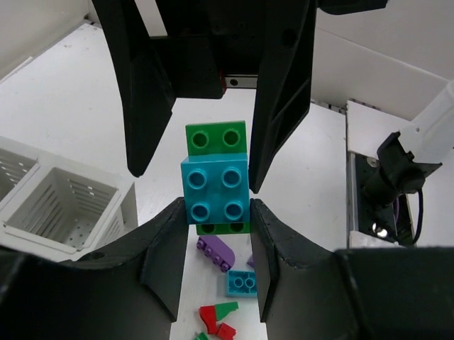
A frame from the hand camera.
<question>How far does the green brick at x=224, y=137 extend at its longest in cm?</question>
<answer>about 2.9 centimeters</answer>
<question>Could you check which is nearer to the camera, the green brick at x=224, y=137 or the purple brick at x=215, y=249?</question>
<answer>the green brick</answer>
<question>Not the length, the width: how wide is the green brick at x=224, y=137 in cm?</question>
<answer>about 1.5 centimeters</answer>
